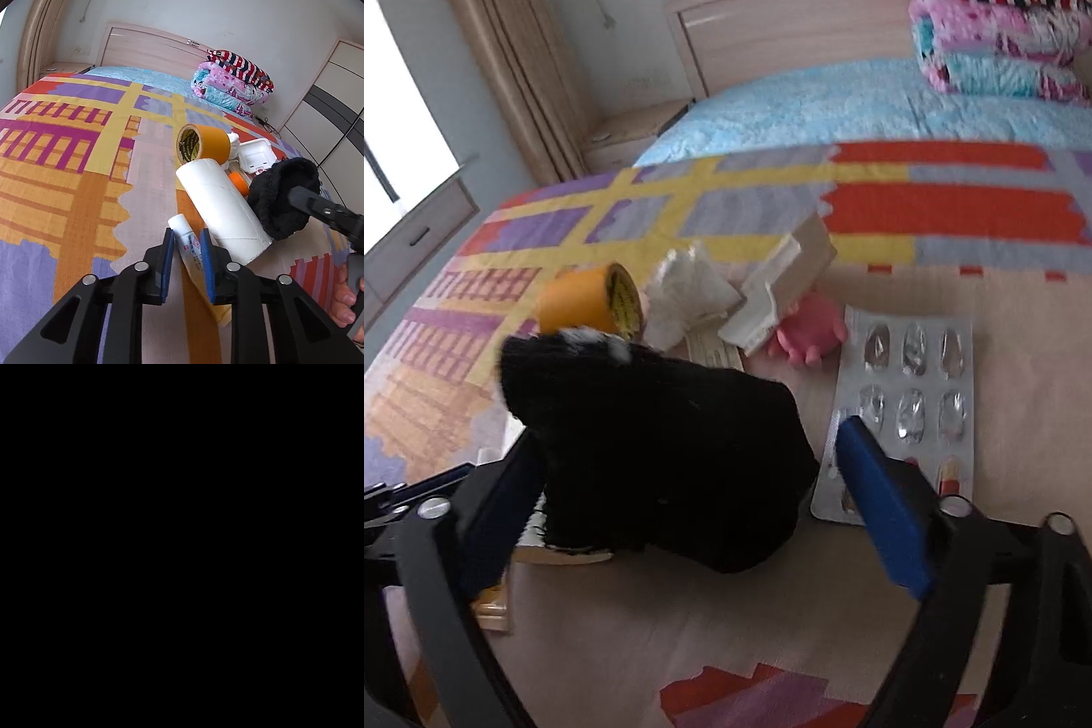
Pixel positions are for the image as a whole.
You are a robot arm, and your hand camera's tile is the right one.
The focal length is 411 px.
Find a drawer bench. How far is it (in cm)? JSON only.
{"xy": [382, 268], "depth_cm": 111.5}
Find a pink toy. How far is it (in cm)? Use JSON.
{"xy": [804, 332], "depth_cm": 16.5}
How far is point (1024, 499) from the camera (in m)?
0.102
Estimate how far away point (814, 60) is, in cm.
145.7
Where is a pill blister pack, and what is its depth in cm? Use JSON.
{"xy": [911, 399], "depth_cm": 14.7}
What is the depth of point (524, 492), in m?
0.089
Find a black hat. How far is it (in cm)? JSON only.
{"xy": [665, 452], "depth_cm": 10.0}
